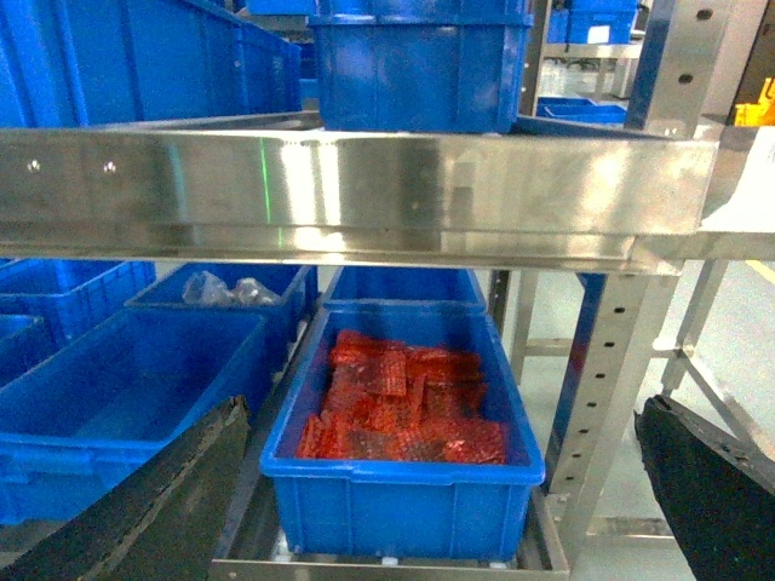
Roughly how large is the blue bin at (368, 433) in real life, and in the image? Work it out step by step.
Physical span ≈ 34.8 cm
Opposite edges: (271, 431), (534, 438)
Span in pixels = sqrt((534 - 271)^2 + (438 - 431)^2) = 263 px
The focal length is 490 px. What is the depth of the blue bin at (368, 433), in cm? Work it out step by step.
Depth = focal length * physical span / span in pixels = 490 * 34.8 / 263 = 64.8 cm
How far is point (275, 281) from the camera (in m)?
1.48
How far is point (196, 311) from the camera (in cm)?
99.6
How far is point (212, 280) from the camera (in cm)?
123.5
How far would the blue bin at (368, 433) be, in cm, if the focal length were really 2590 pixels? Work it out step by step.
Depth = focal length * physical span / span in pixels = 2590 * 34.8 / 263 = 342.7 cm
